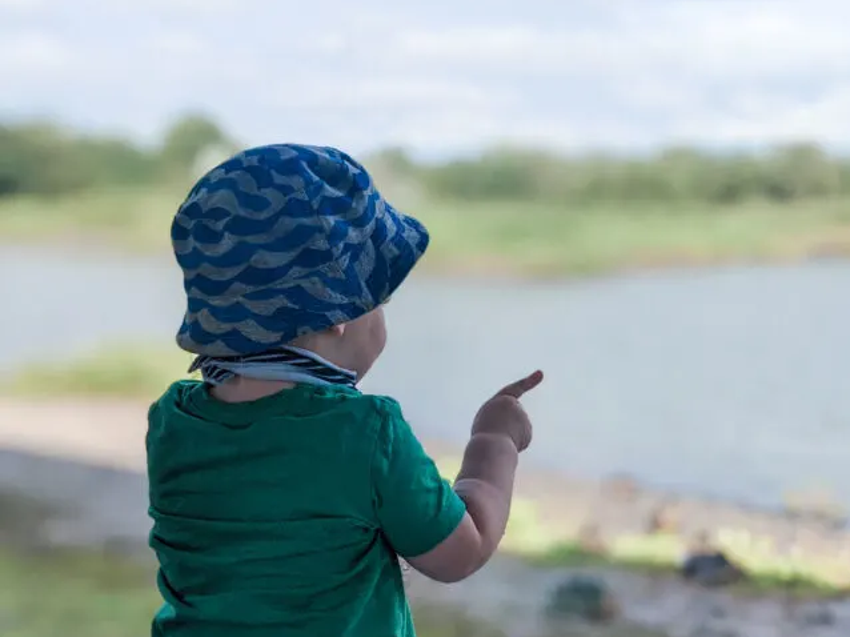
In camera coordinates, the blue bucket hat has a depth of 5 ft.
